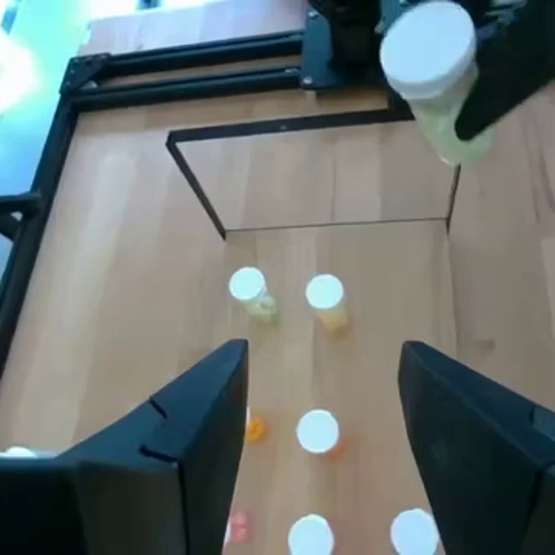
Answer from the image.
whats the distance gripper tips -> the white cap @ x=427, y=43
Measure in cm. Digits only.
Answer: 10.2
